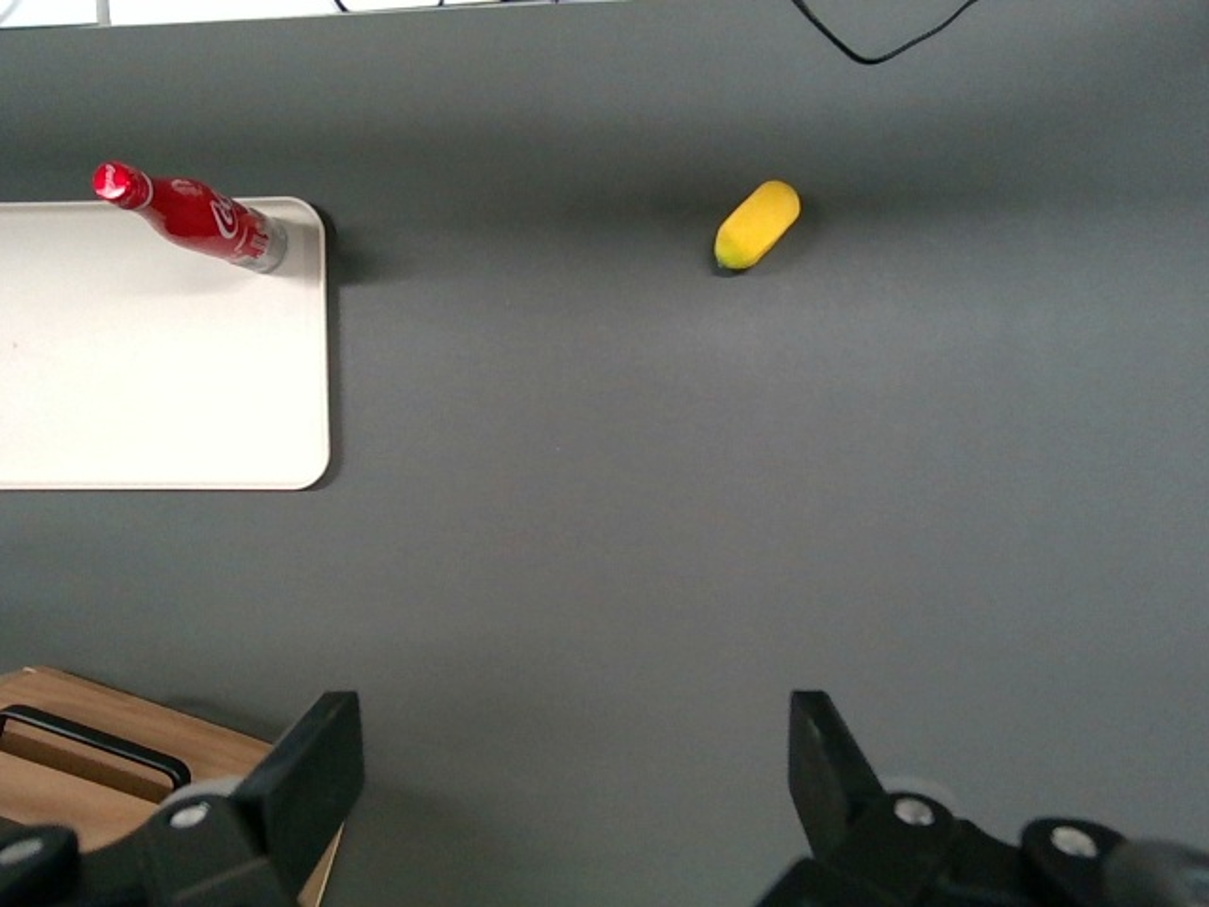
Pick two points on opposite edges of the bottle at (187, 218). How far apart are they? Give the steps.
Real span ≈ 4.9 cm
Edges: (175, 243), (203, 185)
Span in pixels = √((203 − 175)² + (243 − 185)²) = 64 px
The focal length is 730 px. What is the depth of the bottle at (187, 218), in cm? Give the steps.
Distance = focal length × real span / span in pixels = 730 × 4.9 / 64 = 55.9 cm
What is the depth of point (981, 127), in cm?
63.4
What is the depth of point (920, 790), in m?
0.668
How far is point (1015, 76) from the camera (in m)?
0.630
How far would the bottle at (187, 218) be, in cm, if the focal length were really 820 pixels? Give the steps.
Distance = focal length × real span / span in pixels = 820 × 4.9 / 64 = 62.8 cm
